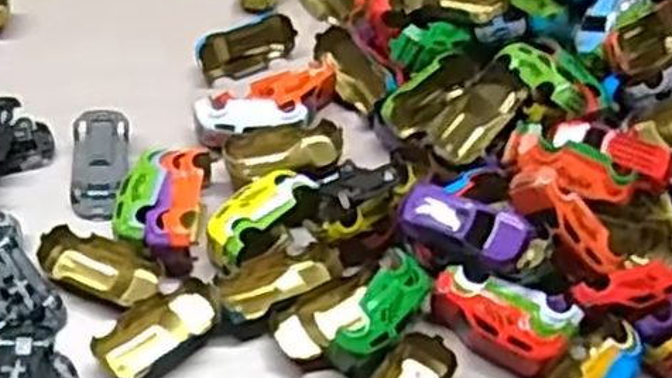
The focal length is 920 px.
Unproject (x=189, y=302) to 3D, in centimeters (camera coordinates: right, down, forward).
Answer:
(-7.2, 5.6, 44.7)

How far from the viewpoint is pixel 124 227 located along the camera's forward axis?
1.459ft

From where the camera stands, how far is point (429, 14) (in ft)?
1.850

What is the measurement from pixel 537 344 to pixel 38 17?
35.8 centimetres

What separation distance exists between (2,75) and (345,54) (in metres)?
0.210

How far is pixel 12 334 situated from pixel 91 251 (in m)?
0.064

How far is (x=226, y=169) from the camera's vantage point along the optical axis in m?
0.497

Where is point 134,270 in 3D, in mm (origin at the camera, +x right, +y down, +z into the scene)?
(-101, 41, 452)

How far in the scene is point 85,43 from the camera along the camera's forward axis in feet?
1.828

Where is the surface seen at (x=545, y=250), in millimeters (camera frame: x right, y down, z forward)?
(95, 29, 453)

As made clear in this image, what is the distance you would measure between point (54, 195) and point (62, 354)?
0.349ft

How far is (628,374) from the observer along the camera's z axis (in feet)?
1.448

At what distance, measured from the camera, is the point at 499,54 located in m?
0.554

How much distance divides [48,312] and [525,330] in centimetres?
22.4

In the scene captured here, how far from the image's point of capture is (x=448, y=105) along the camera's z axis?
540 millimetres

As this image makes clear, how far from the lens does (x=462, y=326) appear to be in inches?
18.03

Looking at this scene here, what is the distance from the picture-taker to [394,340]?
0.439 metres

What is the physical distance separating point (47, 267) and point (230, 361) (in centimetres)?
10.3
